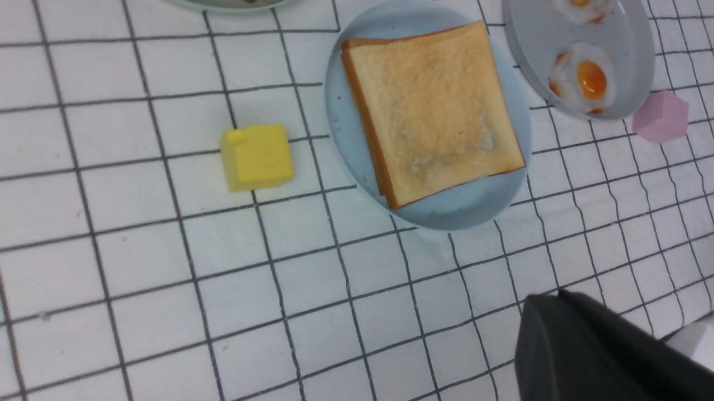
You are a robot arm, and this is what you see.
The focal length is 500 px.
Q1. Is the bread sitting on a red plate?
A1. No, the plate is light blue.

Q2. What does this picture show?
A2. A white surface with a dark grid pattern holds a light blue plate of sliced bread, a plate with small fried eggs, a yellow block, a pink block and part of a green dish, with a dark gripper part at the lower right.

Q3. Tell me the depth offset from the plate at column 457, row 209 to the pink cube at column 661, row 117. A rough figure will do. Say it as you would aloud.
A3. eight centimetres

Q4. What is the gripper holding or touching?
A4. Nothing that can be seen.

